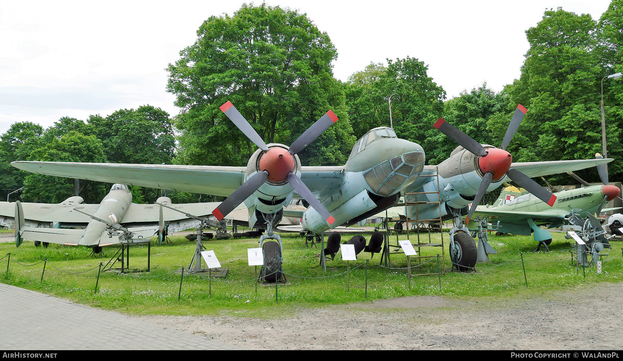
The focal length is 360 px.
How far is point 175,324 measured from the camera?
23.3ft

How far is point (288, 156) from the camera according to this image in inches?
369

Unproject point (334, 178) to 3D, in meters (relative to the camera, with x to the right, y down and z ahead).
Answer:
(0.73, -0.06, 11.74)

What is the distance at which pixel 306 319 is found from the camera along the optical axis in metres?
7.49

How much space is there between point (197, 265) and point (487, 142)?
34432mm

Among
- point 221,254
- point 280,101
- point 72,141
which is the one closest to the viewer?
point 221,254

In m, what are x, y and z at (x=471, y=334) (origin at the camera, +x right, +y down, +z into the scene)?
(2.77, 2.67, 6.32)

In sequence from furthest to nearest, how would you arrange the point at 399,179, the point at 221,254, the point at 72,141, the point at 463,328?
the point at 72,141
the point at 221,254
the point at 399,179
the point at 463,328

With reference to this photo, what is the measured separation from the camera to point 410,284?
1076 cm

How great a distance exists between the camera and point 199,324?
7.16m

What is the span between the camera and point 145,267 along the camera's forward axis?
1433 cm

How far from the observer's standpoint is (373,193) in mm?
10812

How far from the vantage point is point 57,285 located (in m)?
10.7

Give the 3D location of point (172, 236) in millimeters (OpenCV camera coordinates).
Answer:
(-11205, 4539, 29422)

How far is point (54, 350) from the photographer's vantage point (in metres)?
5.59

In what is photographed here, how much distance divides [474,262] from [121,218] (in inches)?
729

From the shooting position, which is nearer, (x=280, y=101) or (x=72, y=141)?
(x=280, y=101)

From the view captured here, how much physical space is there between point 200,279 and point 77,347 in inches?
241

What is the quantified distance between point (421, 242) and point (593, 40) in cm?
2402

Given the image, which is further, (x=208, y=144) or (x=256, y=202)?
(x=208, y=144)

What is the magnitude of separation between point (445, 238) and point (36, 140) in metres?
58.3

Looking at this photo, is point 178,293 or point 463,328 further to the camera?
point 178,293

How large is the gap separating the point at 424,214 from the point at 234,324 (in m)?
8.59
